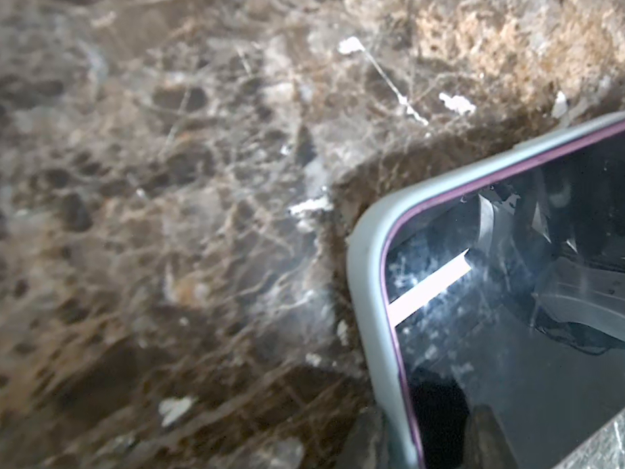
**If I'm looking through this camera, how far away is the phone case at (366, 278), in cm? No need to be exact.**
Close to 9 centimeters.

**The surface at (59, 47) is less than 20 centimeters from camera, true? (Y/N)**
Y

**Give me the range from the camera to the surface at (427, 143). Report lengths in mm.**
99 millimeters from the camera.

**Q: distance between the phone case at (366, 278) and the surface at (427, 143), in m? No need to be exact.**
Around 0.03 meters, point to point.

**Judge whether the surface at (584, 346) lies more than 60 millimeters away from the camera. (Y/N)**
Y

